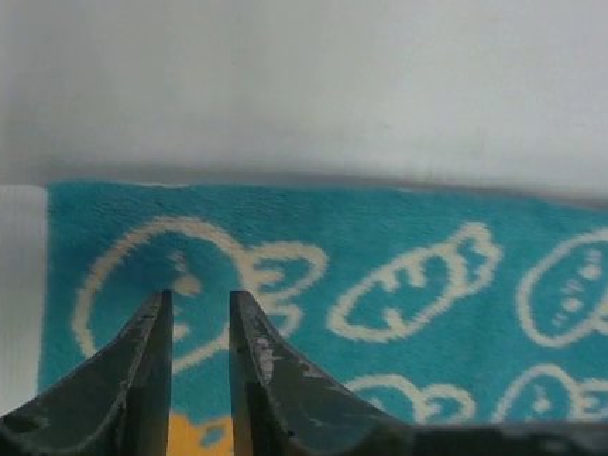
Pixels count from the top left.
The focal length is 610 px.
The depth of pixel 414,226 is 19.9 cm.
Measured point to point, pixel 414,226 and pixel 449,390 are 6.5 cm apart.
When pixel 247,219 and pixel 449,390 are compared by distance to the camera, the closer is pixel 247,219.
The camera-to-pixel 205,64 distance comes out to 16.6 cm.
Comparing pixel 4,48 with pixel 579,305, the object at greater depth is pixel 579,305.
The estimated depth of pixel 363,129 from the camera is 19.5 cm.
